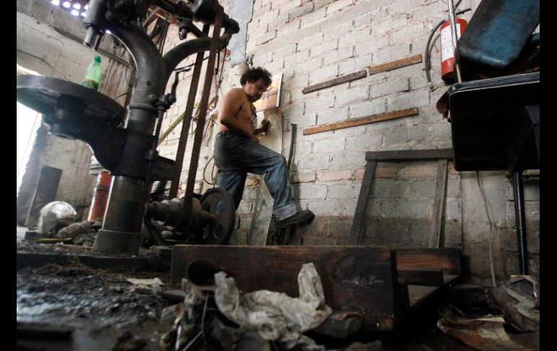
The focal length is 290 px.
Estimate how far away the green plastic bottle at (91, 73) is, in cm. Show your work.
Endpoints: (100, 56), (89, 88)
Physical size ≈ 20.1 cm
Size in the image = √((100 - 89)² + (88 - 56)²) = 34 px
Distance = focal length · physical size / size in the image = 290 · 20.1 / 34 = 171.4 cm
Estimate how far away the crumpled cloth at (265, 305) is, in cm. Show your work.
Endpoints: (217, 308), (324, 297)
Physical size ≈ 27.9 cm
Size in the image = √((324 - 217)² + (308 - 297)²) = 108 px
Distance = focal length · physical size / size in the image = 290 · 27.9 / 108 = 74.9 cm
